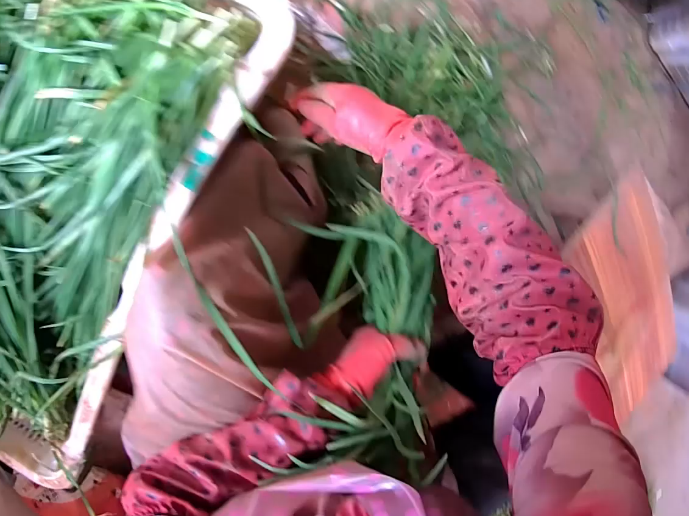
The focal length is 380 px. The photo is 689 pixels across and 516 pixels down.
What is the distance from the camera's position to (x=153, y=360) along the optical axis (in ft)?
0.884

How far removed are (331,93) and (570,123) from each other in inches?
30.36

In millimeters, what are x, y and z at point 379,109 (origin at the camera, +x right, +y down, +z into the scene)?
(36, -145, 343)

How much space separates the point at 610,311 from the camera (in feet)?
1.843

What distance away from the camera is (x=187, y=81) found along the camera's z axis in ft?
0.861

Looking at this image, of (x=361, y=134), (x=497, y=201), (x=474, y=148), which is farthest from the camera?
(x=474, y=148)

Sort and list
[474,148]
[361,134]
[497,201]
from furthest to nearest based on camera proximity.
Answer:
[474,148], [361,134], [497,201]

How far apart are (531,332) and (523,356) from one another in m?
0.021

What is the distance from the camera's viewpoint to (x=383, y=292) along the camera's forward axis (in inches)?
17.71

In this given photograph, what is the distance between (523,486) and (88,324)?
43.9 centimetres

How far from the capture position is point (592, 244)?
0.519 m

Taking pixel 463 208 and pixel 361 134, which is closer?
pixel 463 208

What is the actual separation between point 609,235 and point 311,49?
2.028 ft

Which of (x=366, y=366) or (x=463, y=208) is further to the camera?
(x=366, y=366)

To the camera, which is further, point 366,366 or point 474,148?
point 474,148

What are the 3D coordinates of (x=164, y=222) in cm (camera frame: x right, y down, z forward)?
(-15.8, -3.4, 30.4)

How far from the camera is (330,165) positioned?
65.7 centimetres

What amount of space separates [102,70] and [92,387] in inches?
12.75

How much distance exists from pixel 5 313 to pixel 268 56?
0.386 meters

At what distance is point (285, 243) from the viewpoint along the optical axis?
46.7 centimetres

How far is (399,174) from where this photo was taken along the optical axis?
1.073ft

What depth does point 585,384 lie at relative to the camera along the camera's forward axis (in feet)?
0.704

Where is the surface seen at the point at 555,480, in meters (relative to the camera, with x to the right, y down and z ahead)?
(0.137, 0.135, 0.177)
